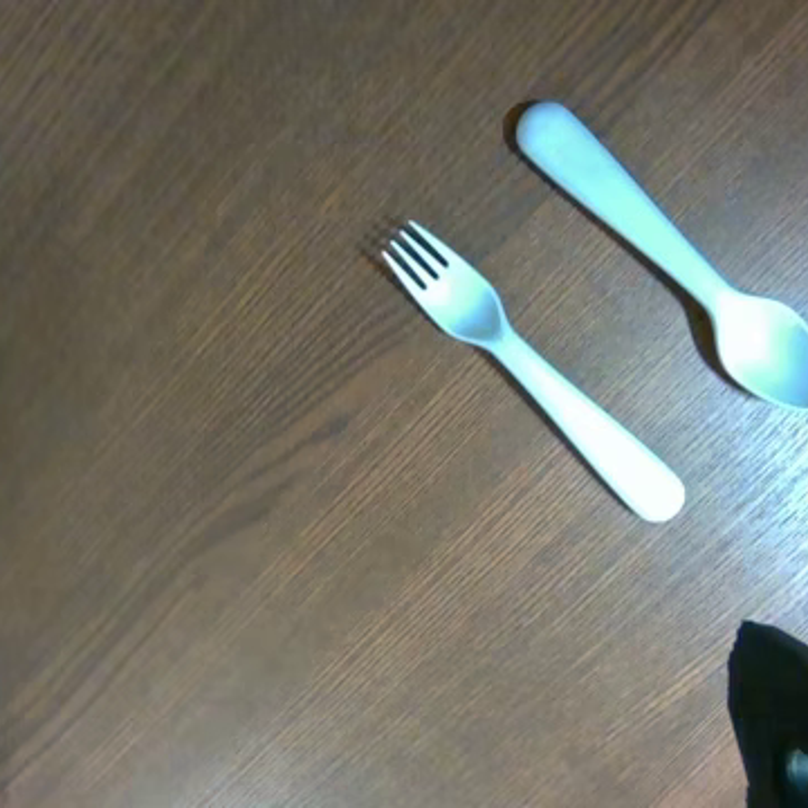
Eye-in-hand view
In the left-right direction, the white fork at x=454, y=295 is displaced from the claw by 4.4cm right.
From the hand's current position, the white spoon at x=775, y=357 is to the right.
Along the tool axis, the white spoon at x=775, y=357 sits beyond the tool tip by 19.4cm.
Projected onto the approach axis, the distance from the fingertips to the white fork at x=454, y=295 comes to 21.2cm.
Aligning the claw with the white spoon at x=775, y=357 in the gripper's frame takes 16.9cm right and 3.1cm down.
